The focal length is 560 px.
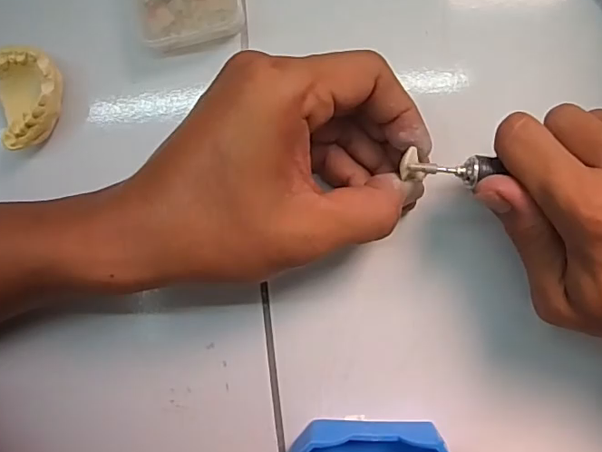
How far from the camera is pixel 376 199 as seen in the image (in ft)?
0.747

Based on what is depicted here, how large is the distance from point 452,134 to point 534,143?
2.35 inches

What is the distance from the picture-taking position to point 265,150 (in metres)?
0.199

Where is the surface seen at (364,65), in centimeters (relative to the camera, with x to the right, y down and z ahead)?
(2.5, -6.3, 21.2)

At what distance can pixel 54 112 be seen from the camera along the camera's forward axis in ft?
0.872

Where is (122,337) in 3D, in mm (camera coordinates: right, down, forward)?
(-97, 62, 290)

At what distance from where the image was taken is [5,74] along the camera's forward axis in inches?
10.34

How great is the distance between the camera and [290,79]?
197 mm

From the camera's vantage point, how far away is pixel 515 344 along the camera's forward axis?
27.1 centimetres

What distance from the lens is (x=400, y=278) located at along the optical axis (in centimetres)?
27.3

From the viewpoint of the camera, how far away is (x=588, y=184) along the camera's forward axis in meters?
0.194

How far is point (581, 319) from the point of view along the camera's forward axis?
0.701 ft

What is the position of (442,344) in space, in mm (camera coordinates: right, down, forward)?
(71, 62, 275)
